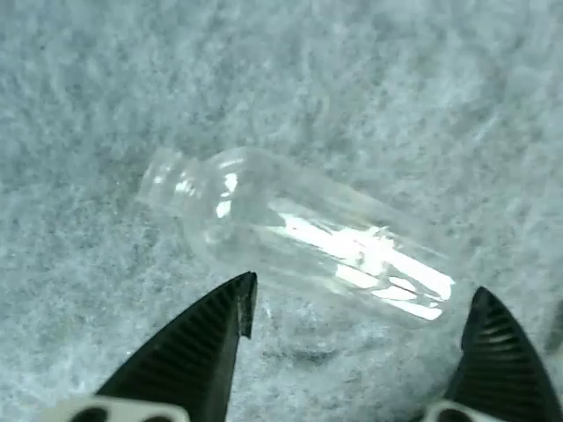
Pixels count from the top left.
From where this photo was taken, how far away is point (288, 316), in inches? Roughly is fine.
~7 inches
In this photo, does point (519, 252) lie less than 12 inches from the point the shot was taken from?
Yes
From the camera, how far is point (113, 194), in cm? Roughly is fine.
~14 centimeters
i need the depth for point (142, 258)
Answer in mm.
~150 millimeters
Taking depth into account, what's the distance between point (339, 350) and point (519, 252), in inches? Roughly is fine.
~4 inches
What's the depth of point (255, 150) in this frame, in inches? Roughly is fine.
~6 inches
